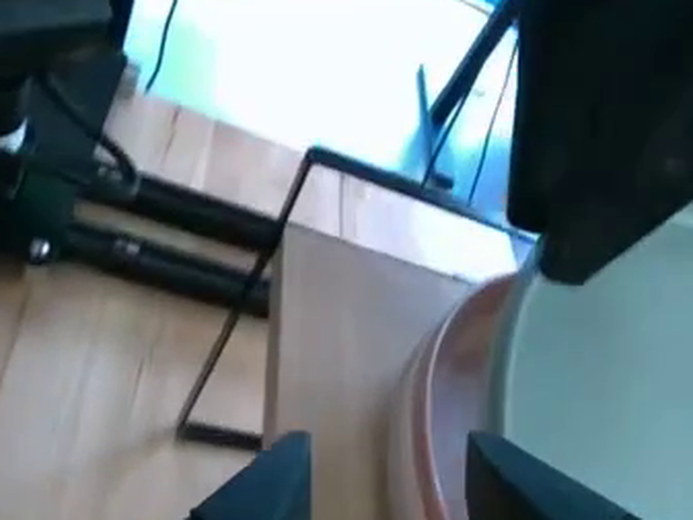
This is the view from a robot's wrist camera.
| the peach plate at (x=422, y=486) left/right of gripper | Right |
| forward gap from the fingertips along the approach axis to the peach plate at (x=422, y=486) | 5.5 cm |
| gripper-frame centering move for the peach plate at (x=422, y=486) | Right 1.3 cm, down 4.0 cm |
